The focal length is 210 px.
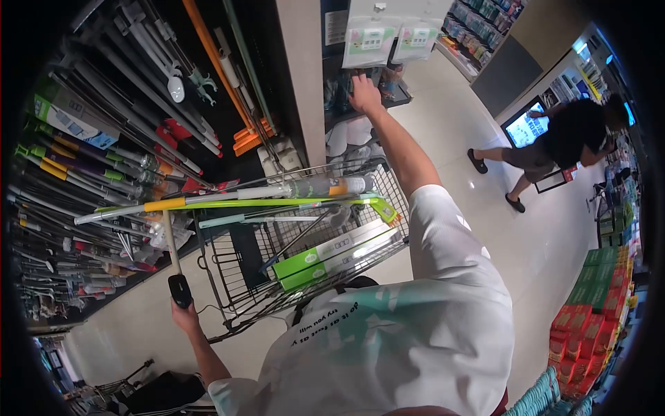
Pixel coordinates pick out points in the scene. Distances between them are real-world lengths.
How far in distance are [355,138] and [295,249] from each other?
622 mm

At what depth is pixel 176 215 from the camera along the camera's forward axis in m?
0.950

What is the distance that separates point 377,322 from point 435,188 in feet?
0.749

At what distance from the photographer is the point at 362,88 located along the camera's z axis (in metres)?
0.493

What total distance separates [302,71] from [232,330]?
764mm

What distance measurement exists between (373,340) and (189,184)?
3.749 feet

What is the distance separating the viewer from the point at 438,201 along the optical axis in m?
0.292

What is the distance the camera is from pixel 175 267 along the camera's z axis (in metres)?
0.537

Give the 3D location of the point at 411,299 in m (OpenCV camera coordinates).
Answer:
(0.107, 0.111, 0.259)

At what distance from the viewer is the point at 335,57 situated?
46.2cm

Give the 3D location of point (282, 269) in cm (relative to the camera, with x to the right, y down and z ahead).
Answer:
(-20.2, 21.1, 84.1)

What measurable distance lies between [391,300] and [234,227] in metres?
0.695

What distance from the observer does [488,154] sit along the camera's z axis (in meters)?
1.465

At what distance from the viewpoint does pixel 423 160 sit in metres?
0.349

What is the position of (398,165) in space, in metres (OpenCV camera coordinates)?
(0.125, -0.098, 0.382)

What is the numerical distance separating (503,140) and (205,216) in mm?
2705

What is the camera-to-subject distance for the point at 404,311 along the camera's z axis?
26.8 centimetres

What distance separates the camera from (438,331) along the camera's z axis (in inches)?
7.61
